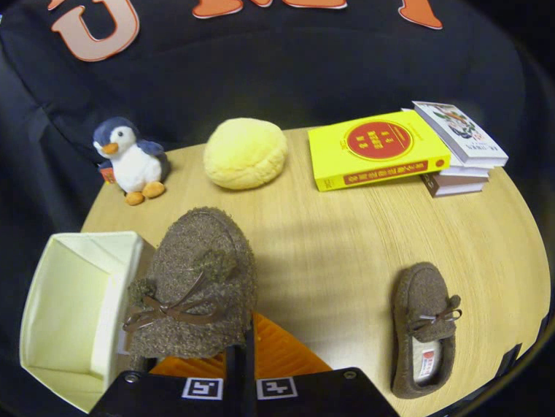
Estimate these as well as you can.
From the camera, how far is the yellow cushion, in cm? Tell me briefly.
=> About 41.0 centimetres from the camera.
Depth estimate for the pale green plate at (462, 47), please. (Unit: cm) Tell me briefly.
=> I don't see the pale green plate anywhere in the frame.
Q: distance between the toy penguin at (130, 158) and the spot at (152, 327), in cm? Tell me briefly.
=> Around 48.4 centimetres, point to point.
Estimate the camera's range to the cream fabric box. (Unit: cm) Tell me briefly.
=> It's about 26.7 centimetres away.
